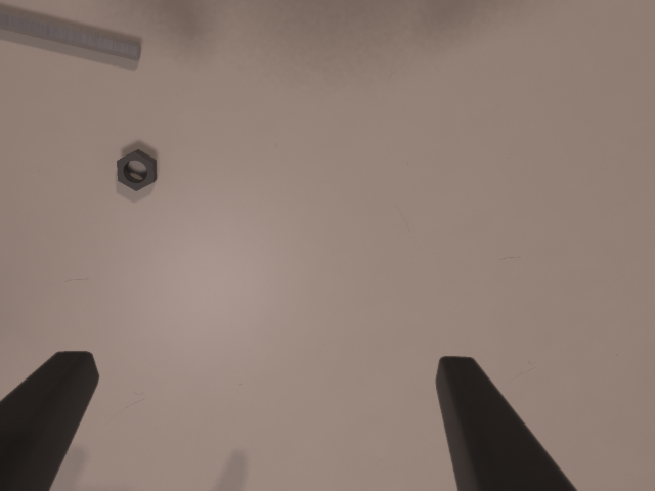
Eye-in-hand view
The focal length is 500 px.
Compute the depth of the nut at (131,180) in camera coordinates. [centimetres] 18.8 cm
I'm trying to tell which is farther from the camera, the spot at pixel (583,383) or the spot at pixel (370,261). the spot at pixel (583,383)
Depth of the spot at pixel (333,209) from the viewer? [centimetres] 20.7 cm
camera to the spot at pixel (358,257) distance pls
[centimetres] 21.5 cm
